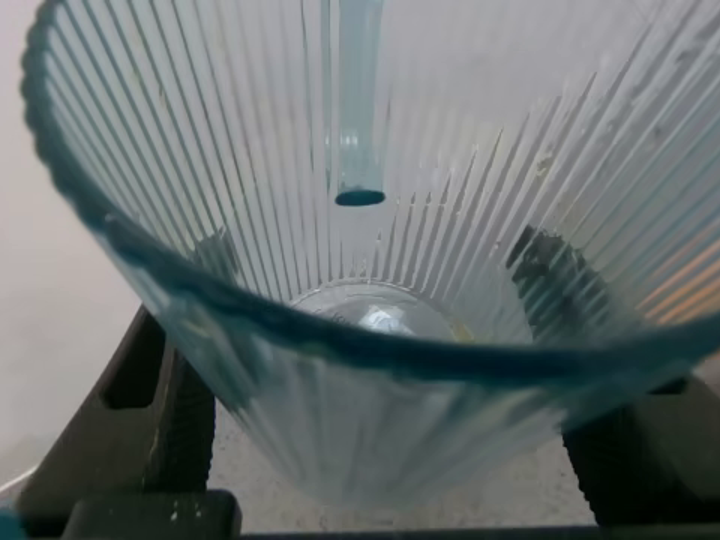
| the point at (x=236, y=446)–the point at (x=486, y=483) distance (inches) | 7.7 |
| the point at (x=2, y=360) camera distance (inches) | 14.1 |
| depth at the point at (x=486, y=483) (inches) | 12.2 |
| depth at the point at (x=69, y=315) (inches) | 14.0 |
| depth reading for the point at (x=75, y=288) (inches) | 13.6 |
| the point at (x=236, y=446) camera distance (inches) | 15.2 |
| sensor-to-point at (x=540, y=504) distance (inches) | 11.6 |
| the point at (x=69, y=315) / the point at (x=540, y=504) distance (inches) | 13.8 |
